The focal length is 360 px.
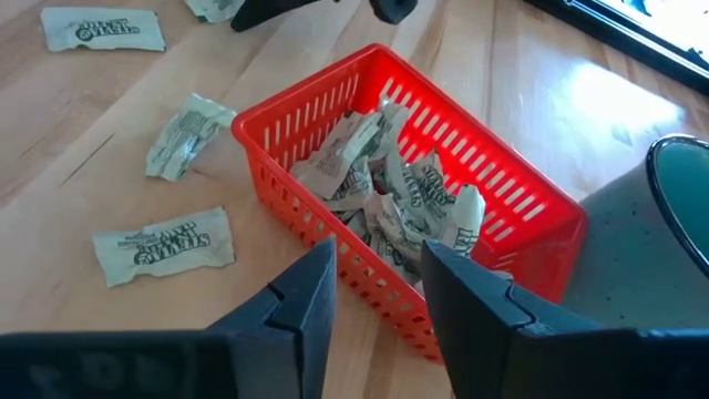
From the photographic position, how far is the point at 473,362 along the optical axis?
2.93 inches

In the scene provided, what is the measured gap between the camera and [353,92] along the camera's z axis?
21.2cm

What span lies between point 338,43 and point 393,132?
0.391ft

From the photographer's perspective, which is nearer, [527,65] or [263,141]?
[263,141]

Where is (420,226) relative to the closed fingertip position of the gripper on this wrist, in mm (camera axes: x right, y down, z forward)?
(26, -3, 82)

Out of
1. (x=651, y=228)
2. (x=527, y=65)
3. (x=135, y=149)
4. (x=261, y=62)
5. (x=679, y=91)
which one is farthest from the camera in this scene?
(x=679, y=91)

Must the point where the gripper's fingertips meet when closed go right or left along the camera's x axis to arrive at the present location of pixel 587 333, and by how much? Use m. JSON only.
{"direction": "right", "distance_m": 0.020}

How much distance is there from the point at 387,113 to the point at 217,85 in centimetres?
10.7

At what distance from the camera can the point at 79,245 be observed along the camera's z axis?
15.4 centimetres

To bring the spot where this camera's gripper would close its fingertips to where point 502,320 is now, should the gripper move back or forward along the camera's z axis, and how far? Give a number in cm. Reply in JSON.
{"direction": "back", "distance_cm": 4.6}

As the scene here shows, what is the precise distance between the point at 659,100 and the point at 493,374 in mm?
522

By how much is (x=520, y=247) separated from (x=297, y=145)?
138 millimetres

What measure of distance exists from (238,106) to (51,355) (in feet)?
0.665

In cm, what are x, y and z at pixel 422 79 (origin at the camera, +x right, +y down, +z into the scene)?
(3.9, -6.6, 19.9)

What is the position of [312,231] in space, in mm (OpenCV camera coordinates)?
(-17, 15, 161)

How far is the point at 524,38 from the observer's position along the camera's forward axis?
39.9 cm

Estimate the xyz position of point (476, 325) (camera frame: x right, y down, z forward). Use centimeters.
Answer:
(2.5, 2.6, 7.3)

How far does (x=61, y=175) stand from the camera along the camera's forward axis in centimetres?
16.6

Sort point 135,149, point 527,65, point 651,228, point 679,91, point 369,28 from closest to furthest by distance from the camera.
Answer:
point 651,228 < point 135,149 < point 369,28 < point 527,65 < point 679,91

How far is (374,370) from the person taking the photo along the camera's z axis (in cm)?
16.8

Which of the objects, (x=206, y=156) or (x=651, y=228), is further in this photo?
(x=206, y=156)

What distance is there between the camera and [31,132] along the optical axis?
6.76 inches

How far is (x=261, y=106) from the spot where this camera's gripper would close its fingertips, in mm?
87

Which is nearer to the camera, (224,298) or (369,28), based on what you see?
(224,298)

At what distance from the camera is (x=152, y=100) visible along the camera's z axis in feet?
0.665

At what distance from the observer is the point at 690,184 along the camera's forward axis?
195 mm

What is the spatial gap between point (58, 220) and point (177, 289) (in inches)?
2.37
